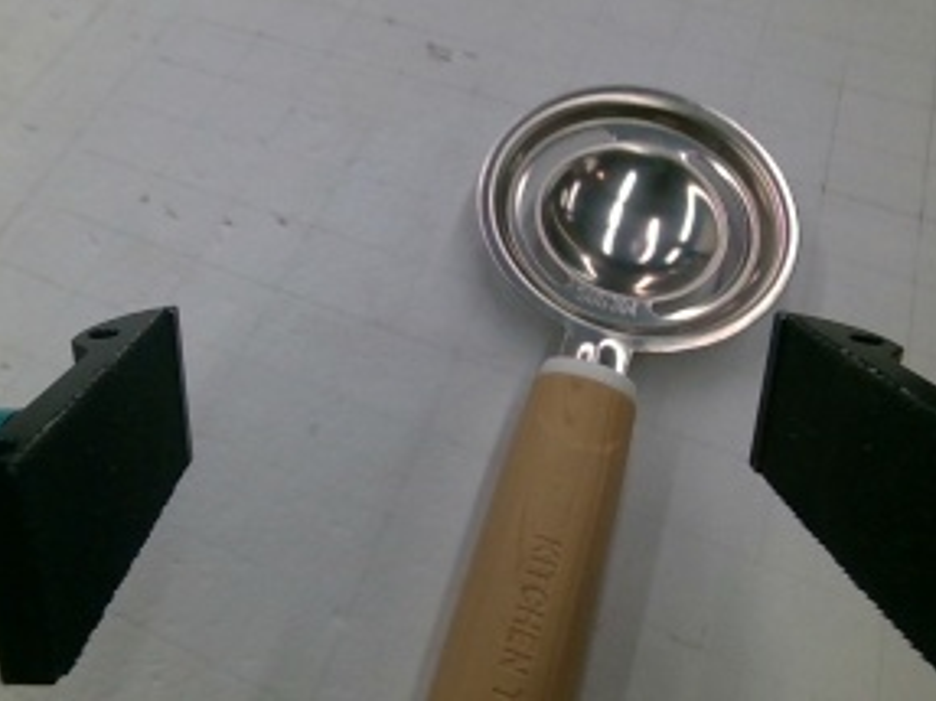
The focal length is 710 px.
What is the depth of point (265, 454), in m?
0.157
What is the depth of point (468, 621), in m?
0.124
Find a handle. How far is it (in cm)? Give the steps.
Pixel: (513, 650)
Edge pixels: (485, 523), (603, 559)
Span in the image = √((603 - 485)² + (559 - 523)²) = 123 px
Actual span ≈ 2.2 cm
Distance from the camera = focal length × actual span / span in the image = 710 × 2.2 / 123 = 12.7 cm
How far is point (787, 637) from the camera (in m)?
0.135
